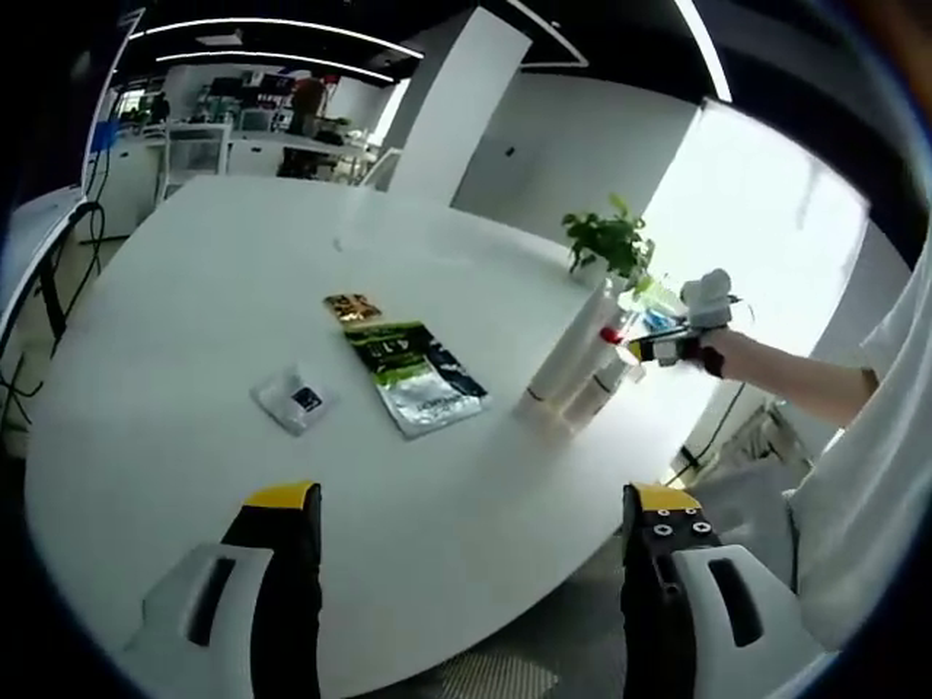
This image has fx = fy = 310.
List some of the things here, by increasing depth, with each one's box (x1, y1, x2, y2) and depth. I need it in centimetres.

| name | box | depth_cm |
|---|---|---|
| small white packet | [250, 363, 332, 437] | 23.7 |
| white bottle | [526, 280, 620, 402] | 27.4 |
| white bottle | [562, 354, 632, 431] | 31.6 |
| small brown packet | [325, 294, 382, 325] | 37.4 |
| green potted plant | [562, 194, 655, 290] | 93.9 |
| white chair | [358, 149, 403, 191] | 247.5 |

